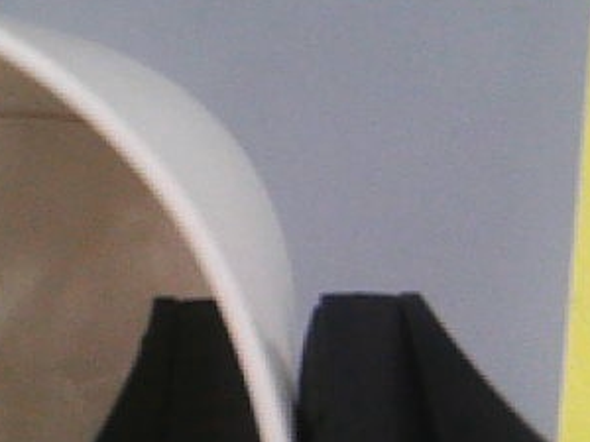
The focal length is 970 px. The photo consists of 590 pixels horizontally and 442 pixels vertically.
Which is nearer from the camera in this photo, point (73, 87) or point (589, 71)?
point (73, 87)

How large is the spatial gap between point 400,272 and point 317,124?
263 mm

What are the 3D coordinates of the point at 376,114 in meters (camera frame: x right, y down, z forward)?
(0.120, -0.155, 1.417)

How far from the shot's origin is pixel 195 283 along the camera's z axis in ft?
0.624

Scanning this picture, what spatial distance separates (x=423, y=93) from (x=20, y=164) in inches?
50.35

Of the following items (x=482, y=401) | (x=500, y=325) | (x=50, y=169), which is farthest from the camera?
(x=500, y=325)

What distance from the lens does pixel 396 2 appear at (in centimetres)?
152.9

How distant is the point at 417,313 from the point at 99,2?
151.1 centimetres

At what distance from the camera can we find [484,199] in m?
1.339

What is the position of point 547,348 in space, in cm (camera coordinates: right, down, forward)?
(30.5, 15.3, 121.2)

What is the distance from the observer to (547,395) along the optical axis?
1.186 metres

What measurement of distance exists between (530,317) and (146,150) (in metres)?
1.173

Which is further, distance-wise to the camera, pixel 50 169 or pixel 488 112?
pixel 488 112

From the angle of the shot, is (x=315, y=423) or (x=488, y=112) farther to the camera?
(x=488, y=112)

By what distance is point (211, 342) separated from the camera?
10.9cm

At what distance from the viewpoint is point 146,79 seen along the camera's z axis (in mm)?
161

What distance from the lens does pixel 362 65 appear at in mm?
1466

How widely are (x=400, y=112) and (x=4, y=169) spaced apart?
1252 millimetres

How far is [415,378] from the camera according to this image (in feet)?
0.337

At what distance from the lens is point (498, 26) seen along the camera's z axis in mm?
1495

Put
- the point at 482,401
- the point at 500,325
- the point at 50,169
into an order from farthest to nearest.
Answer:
the point at 500,325 → the point at 50,169 → the point at 482,401

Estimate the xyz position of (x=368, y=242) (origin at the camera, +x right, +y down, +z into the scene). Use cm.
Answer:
(9.8, 2.8, 131.0)
